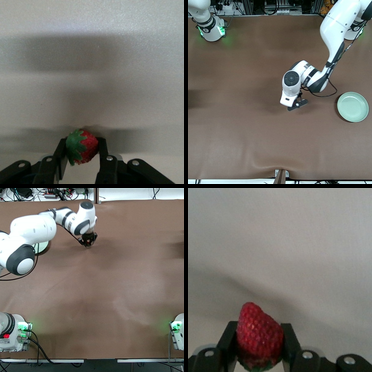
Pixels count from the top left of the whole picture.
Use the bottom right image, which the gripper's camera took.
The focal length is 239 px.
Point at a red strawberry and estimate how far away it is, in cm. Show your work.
Pixel: (260, 335)
Edges: (236, 337), (283, 337)
Size in pixels = 283 - 236 = 47 px
True size ≈ 2.7 cm
Depth = focal length · true size / size in pixels = 239 · 2.7 / 47 = 13.7 cm
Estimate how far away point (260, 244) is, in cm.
17.6
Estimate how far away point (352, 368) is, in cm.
10.5
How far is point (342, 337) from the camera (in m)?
0.18
